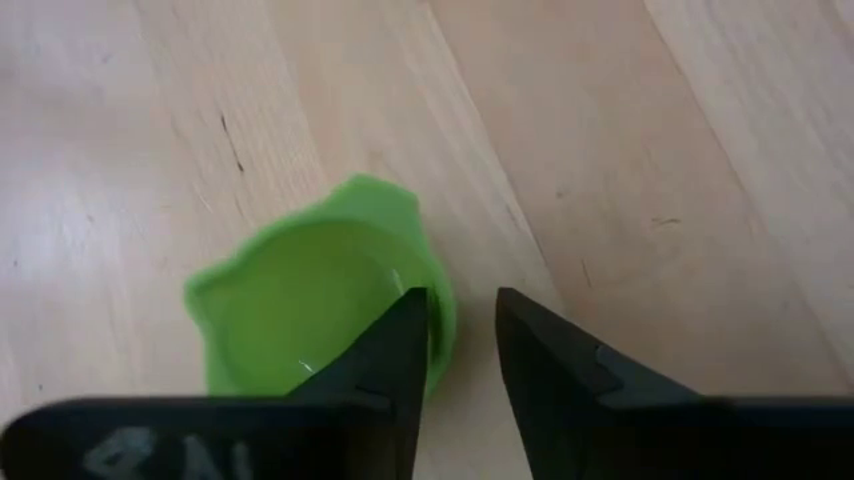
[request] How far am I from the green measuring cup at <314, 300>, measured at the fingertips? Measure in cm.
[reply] Close to 3.9 centimetres.
